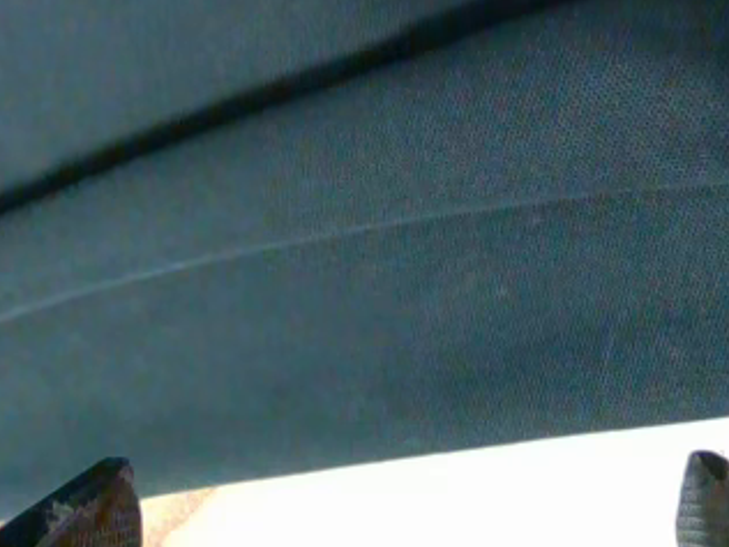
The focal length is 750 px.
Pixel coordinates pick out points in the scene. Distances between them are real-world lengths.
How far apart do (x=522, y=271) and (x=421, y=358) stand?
0.04 meters

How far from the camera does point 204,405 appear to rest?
21.4cm

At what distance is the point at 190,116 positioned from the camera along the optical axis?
18.1 centimetres

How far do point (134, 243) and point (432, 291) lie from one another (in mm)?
72

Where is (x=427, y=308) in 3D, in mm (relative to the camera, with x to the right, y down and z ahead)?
(15, 8, 176)

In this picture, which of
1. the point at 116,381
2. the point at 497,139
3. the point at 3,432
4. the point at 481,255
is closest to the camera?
the point at 497,139

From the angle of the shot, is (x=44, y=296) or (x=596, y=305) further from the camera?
(x=44, y=296)

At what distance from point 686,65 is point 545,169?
3.0cm

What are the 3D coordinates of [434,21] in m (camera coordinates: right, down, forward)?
(0.014, -0.051, 0.149)

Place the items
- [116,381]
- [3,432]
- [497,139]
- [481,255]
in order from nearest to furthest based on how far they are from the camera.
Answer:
[497,139] → [481,255] → [116,381] → [3,432]

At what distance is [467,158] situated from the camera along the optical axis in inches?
5.62

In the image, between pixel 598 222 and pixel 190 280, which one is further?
pixel 190 280

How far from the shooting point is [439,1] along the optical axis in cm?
14.6

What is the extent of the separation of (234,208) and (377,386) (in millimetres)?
57

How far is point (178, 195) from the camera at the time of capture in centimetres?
17.3

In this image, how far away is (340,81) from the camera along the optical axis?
0.16m

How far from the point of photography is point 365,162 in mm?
151

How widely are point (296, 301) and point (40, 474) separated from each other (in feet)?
0.40

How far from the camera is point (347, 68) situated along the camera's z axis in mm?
160

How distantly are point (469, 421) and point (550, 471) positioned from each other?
24mm

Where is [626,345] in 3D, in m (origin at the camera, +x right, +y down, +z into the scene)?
(0.057, 0.015, 0.159)

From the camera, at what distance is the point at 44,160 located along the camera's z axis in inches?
8.02

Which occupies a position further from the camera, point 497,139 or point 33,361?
point 33,361
